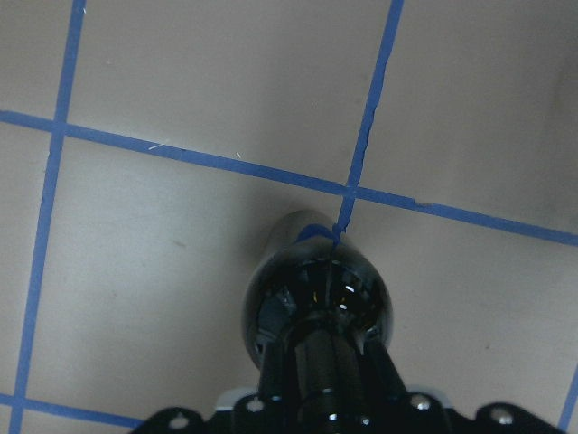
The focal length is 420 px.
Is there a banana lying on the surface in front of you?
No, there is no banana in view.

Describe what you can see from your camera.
A pale, flat surface is marked with dark blue lines that cross to form a grid. My dark gripper reaches in from the bottom edge, and just beyond it is a dark, glossy object with a rounded outline. The rest of the surface in view is mostly clear.

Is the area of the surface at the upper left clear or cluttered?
It is clear, with only the blue grid lines and small marks on it.

Is the point at <149, 313> or the point at <316, 303> the nearer one?
The point at <316, 303>.

